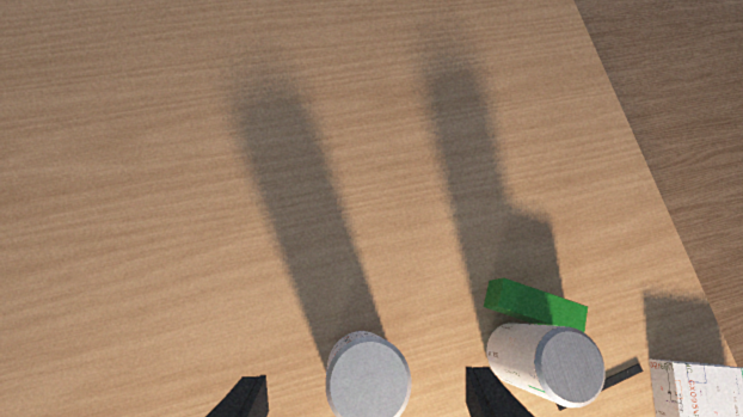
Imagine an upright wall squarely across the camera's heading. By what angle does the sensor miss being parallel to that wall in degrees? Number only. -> 75
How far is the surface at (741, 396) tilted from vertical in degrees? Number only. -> 90
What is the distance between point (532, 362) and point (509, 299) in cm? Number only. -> 9
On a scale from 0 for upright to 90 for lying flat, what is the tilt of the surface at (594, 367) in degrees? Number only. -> 90
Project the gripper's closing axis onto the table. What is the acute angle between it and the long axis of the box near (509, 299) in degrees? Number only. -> 20
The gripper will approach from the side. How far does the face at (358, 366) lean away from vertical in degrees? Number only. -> 90
